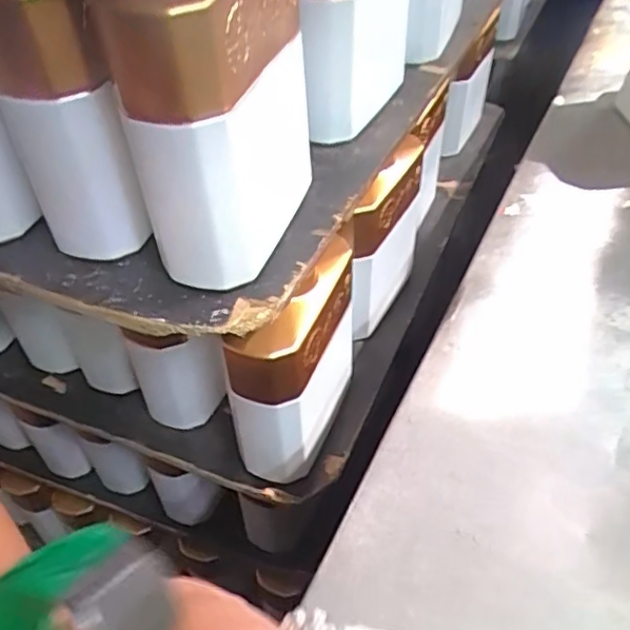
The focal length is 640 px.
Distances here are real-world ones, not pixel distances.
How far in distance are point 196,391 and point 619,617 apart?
28.1 cm

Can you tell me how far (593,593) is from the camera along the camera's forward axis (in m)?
0.270

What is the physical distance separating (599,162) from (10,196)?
0.391 meters

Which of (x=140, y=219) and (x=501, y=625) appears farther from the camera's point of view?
(x=140, y=219)

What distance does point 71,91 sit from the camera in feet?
0.867

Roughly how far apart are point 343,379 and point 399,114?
0.619 feet

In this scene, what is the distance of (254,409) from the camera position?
38.7cm

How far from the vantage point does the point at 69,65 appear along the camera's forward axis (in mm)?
262

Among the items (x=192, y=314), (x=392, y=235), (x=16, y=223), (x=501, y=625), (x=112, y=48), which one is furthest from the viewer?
(x=392, y=235)

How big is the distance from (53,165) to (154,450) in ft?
0.882

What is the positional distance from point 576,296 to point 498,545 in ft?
0.541

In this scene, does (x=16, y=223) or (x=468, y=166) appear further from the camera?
(x=468, y=166)

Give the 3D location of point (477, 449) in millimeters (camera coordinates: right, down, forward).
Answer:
(79, 65, 312)

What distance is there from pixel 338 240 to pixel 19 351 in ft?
0.957

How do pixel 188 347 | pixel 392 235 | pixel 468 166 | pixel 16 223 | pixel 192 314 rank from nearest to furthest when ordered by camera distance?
pixel 192 314 < pixel 16 223 < pixel 188 347 < pixel 392 235 < pixel 468 166

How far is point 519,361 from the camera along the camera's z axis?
0.345 meters

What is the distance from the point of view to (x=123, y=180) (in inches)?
11.49

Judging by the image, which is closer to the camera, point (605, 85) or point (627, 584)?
point (627, 584)

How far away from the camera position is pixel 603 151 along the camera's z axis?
468 mm

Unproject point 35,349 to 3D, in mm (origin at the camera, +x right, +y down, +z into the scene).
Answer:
(-218, 27, 499)

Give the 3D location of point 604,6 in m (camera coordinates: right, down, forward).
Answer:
(0.257, -0.274, 0.571)

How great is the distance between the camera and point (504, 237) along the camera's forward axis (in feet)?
1.336

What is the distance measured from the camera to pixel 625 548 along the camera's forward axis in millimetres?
281
